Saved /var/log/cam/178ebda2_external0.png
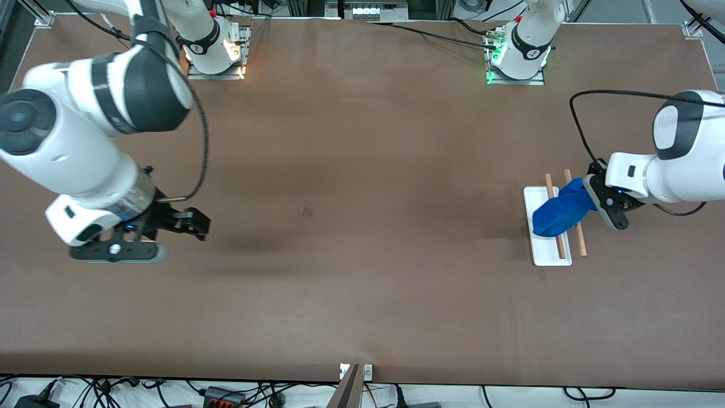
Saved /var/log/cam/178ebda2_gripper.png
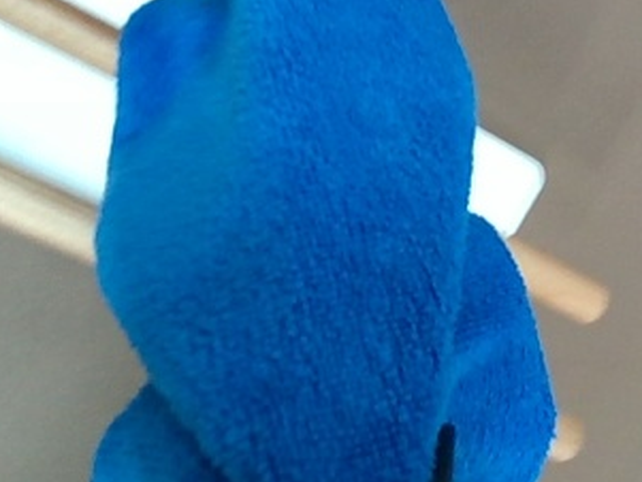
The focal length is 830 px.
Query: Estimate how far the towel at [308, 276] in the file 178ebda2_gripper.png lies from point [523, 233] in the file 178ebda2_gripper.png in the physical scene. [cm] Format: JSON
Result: {"value_cm": 27.2}
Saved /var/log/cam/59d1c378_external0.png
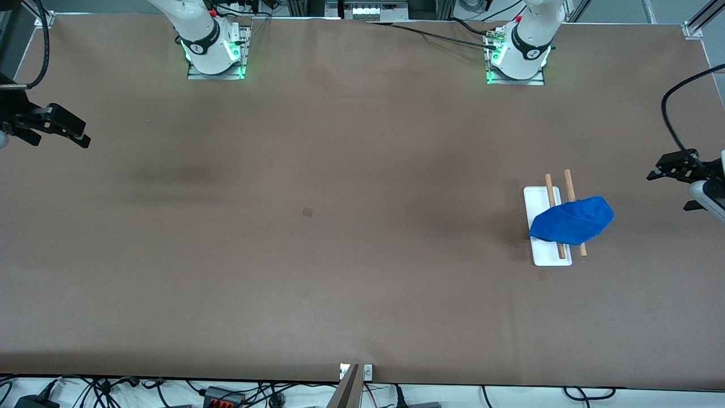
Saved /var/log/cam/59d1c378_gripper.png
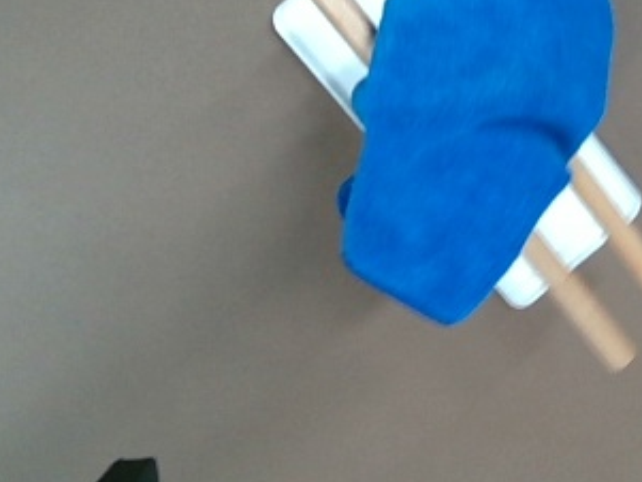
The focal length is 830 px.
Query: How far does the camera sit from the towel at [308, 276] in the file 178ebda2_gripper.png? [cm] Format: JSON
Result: {"value_cm": 13.0}
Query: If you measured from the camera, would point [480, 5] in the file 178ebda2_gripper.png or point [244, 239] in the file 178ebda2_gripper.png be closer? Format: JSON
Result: {"value": "point [244, 239] in the file 178ebda2_gripper.png"}
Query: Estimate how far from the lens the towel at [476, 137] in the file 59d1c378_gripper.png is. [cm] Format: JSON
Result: {"value_cm": 32.6}
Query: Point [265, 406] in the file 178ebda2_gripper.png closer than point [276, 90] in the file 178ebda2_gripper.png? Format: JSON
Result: {"value": true}
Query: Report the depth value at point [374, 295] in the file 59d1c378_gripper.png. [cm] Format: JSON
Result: {"value_cm": 52.7}
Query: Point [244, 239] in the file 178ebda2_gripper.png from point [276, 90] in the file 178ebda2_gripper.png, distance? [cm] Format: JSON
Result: {"value_cm": 2.7}
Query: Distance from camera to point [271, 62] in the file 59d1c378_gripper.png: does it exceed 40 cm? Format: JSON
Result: {"value": true}
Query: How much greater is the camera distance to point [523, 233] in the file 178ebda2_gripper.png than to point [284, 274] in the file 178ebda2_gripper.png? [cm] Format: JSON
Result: {"value_cm": 25.4}
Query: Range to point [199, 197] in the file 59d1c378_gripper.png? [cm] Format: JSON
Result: {"value_cm": 50.9}
